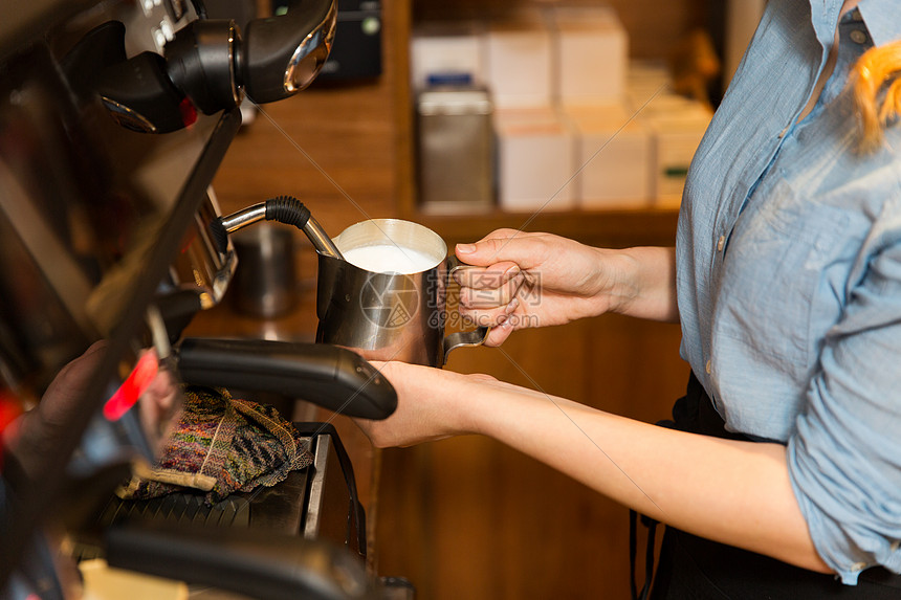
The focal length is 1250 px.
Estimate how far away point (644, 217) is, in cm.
175.5
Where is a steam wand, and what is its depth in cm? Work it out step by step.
Location: (280, 215)
Endpoints: (215, 219), (324, 229)
Size in pixels = sqrt((324 - 215)^2 + (229 - 219)^2) = 109 px
Real size: about 8.7 cm
Depth = focal length * real size / size in pixels = 1250 * 8.7 / 109 = 99.8 cm
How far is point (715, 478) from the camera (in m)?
0.914
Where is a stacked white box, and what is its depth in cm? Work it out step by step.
Location: (674, 143)
Endpoints: (665, 206), (679, 96)
Size in pixels = sqrt((679 - 665)^2 + (206 - 96)^2) = 111 px
Real size: about 15.5 cm
Depth = focal length * real size / size in pixels = 1250 * 15.5 / 111 = 174.5 cm
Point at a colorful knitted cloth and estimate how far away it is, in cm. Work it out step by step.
Location: (221, 449)
Endpoints: (116, 491), (307, 439)
Size in pixels = sqrt((307 - 116)^2 + (491 - 439)^2) = 198 px
Real size: about 14.9 cm
Depth = focal length * real size / size in pixels = 1250 * 14.9 / 198 = 94.1 cm
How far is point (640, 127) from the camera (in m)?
1.735
